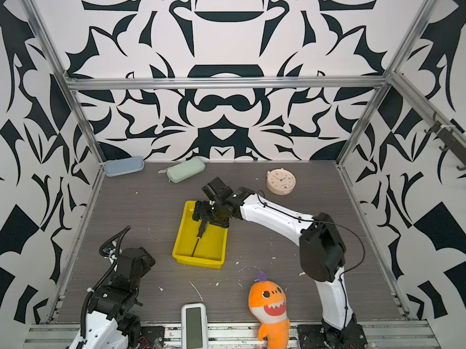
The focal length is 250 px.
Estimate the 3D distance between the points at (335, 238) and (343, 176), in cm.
81.5
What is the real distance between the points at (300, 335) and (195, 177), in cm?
73.2
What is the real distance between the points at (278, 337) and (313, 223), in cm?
39.6
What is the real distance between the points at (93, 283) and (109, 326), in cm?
11.7
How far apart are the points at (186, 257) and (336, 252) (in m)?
0.473
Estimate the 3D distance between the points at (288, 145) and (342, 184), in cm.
31.4
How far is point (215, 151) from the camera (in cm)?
123.3
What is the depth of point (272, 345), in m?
0.714
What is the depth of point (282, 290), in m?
0.790
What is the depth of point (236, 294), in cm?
85.5
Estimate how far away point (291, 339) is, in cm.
76.4
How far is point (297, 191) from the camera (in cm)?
112.2
